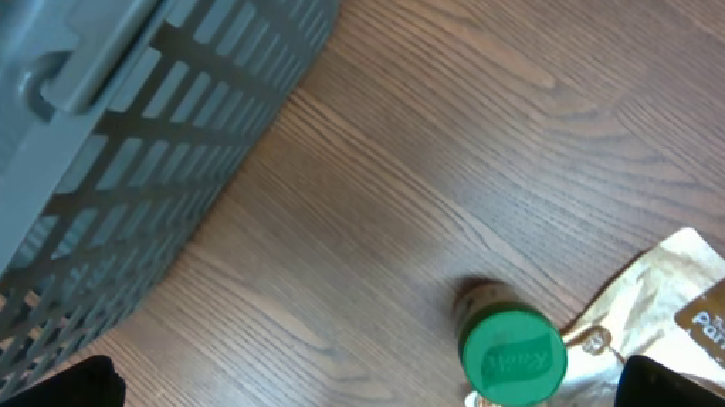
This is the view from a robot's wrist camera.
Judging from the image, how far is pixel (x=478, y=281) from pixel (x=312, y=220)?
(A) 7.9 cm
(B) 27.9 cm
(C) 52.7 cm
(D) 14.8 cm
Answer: (D)
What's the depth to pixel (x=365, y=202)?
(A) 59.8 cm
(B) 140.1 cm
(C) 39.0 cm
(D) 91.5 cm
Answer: (C)
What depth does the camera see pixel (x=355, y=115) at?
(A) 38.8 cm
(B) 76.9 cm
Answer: (A)
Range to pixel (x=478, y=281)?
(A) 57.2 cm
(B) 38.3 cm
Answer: (B)
